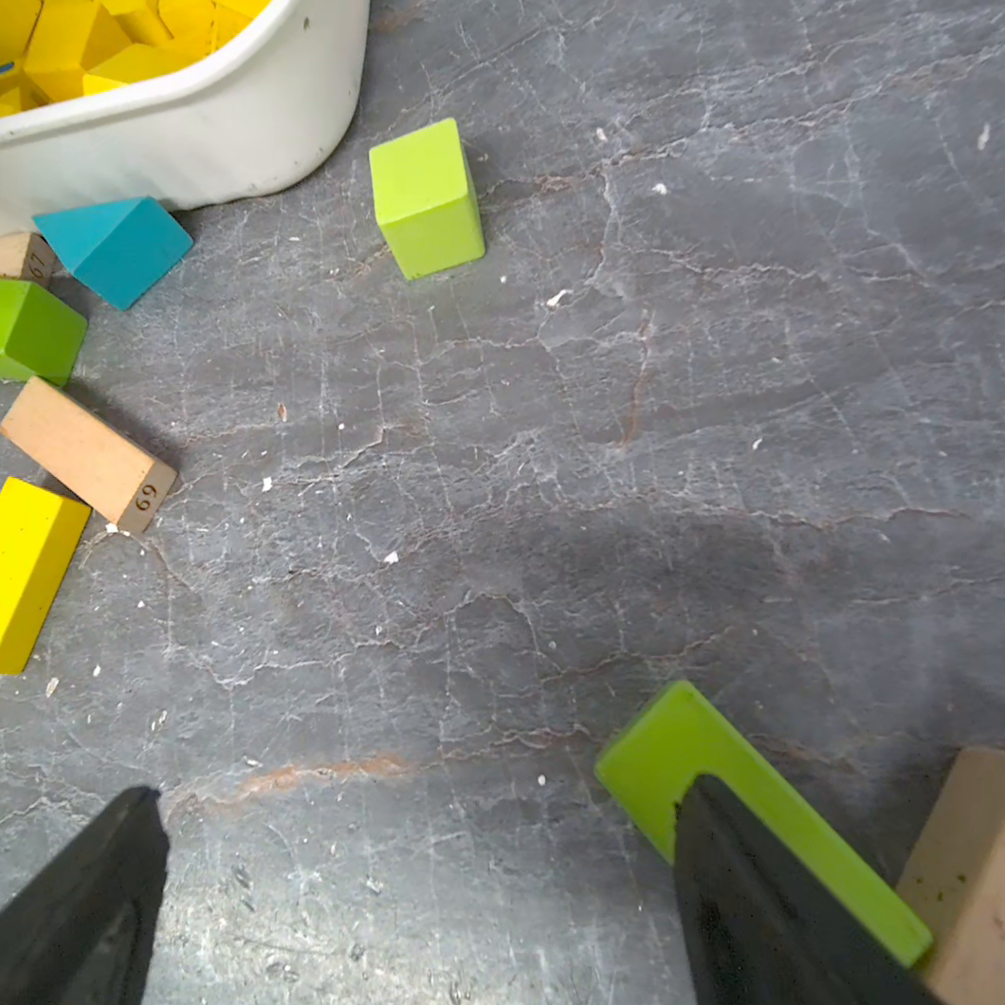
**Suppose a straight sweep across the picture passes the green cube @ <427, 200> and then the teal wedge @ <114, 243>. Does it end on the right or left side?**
left

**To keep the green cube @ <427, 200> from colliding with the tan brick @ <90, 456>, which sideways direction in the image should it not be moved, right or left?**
left

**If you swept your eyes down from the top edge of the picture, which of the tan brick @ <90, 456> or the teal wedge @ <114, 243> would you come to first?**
the teal wedge

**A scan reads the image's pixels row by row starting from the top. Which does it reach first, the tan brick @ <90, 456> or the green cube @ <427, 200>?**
the green cube

